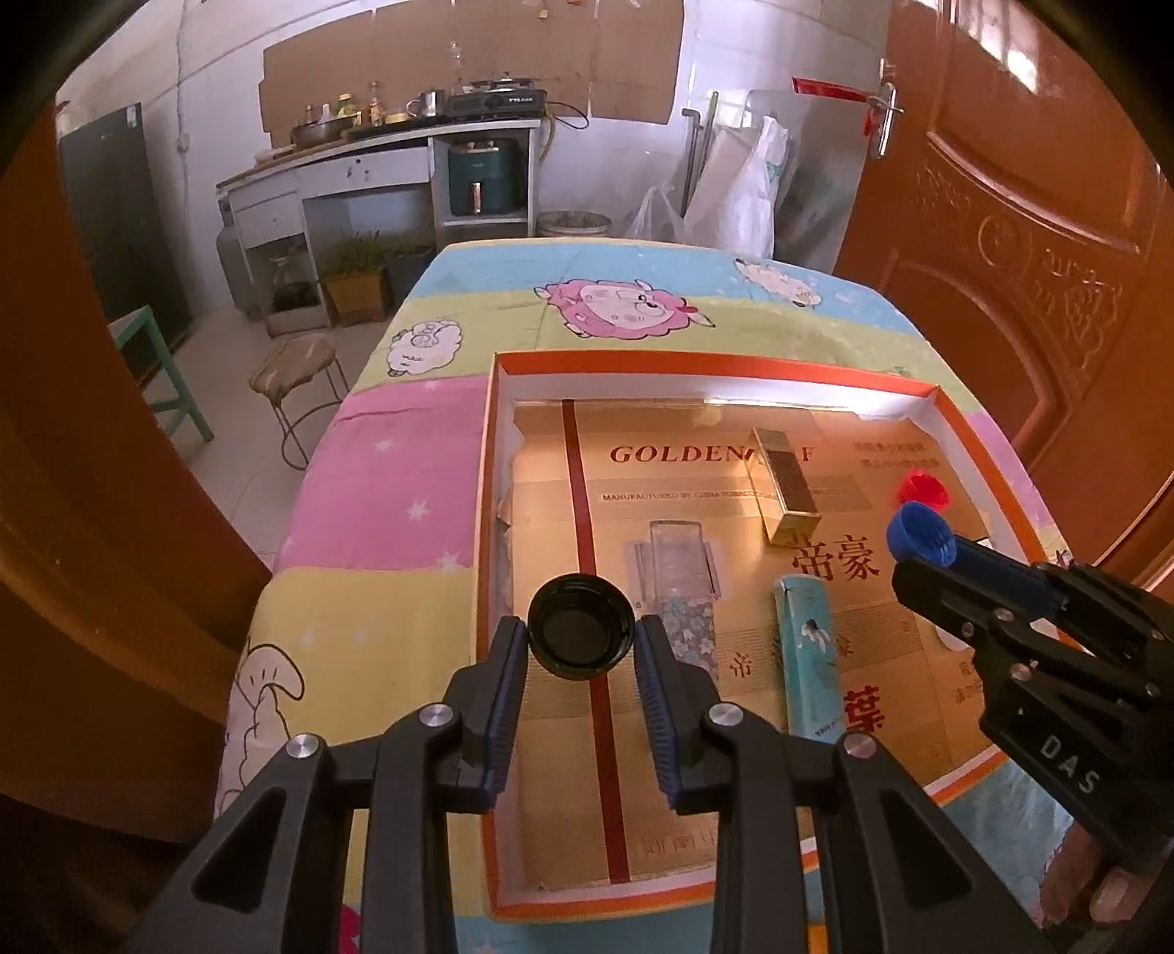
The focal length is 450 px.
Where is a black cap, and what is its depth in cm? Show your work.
Location: (582, 626)
Opposite edges: (581, 573), (581, 680)
Span in pixels = 680 − 573 = 107 px
True span ≈ 3.0 cm
Depth = focal length × true span ÷ span in pixels = 450 × 3.0 ÷ 107 = 12.6 cm
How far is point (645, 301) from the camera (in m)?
0.33
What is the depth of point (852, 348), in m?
0.32
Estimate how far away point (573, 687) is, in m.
0.15
